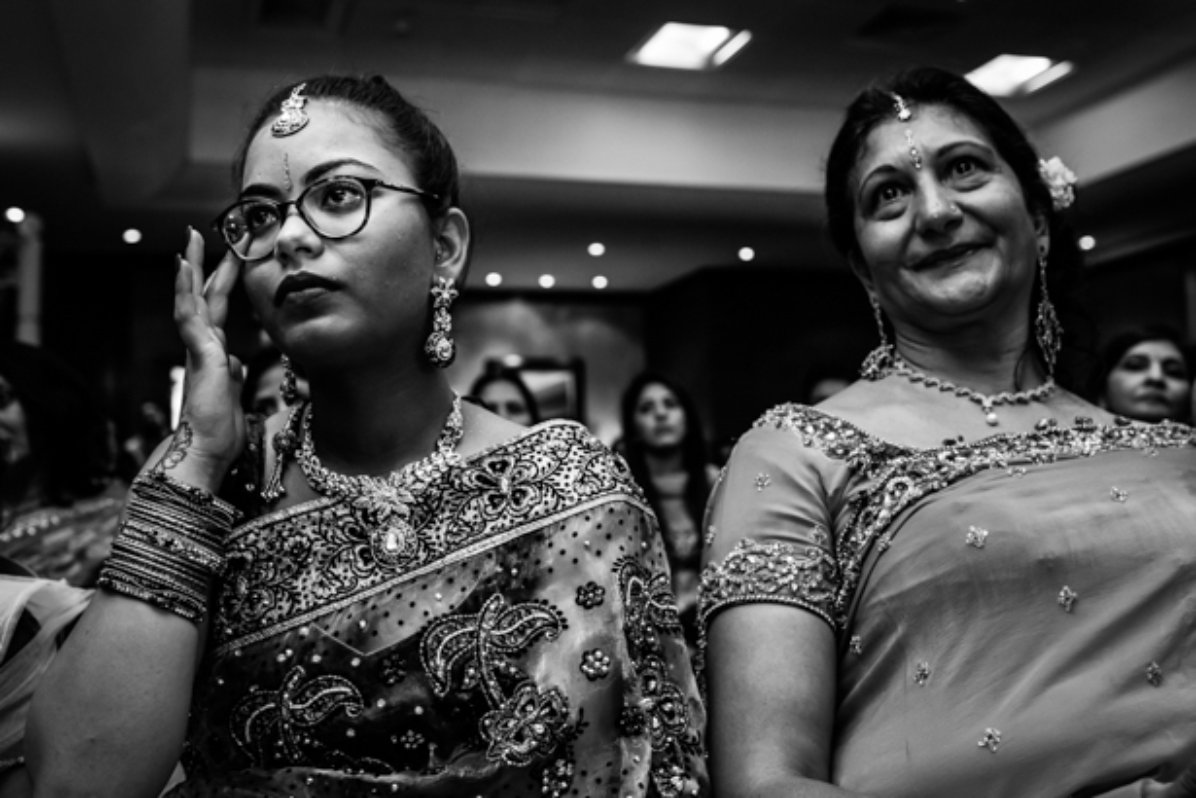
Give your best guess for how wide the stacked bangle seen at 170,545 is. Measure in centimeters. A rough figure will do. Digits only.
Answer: 7
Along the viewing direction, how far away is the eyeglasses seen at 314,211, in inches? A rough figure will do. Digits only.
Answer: 48
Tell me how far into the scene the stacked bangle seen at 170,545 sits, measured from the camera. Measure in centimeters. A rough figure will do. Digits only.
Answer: 116
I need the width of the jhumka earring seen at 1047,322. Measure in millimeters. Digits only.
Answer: 18
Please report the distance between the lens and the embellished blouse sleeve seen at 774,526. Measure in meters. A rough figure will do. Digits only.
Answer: 1.31
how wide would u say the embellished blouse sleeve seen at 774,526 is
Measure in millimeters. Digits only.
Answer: 120
